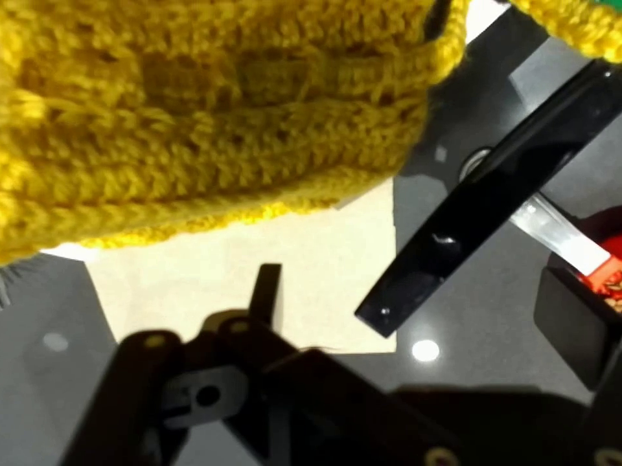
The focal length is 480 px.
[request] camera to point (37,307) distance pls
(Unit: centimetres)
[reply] 29.9 centimetres
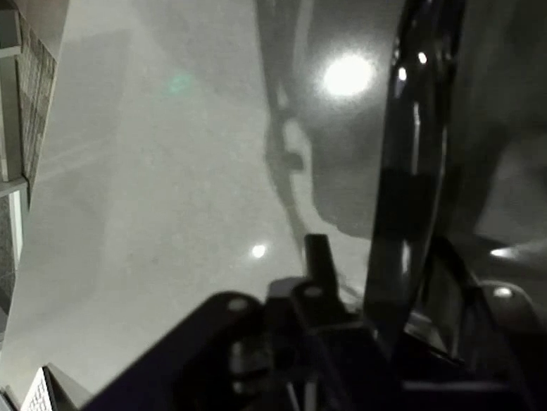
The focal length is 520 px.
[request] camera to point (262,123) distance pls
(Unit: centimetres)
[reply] 22.0 centimetres
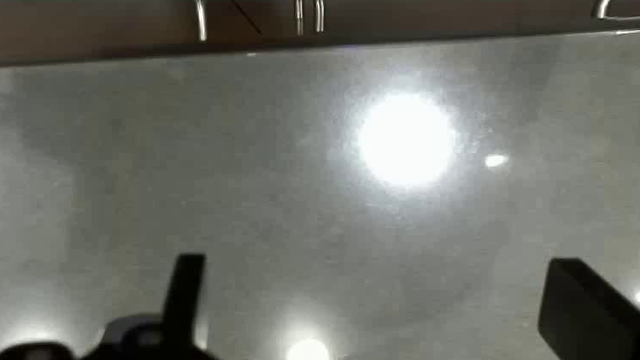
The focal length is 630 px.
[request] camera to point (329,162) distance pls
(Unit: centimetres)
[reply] 31.9 centimetres
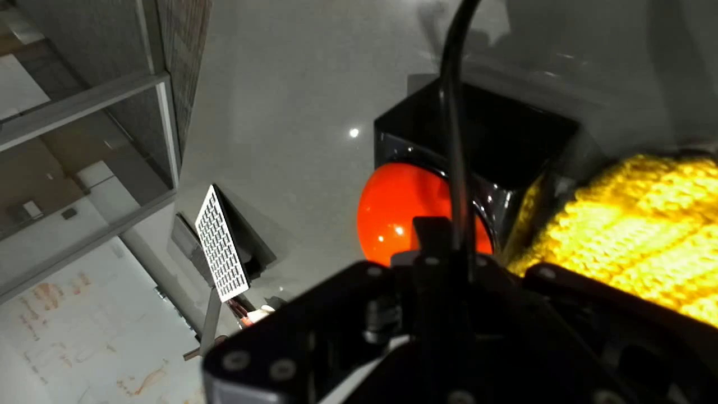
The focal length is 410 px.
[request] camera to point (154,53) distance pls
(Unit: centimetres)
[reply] 263.4 centimetres
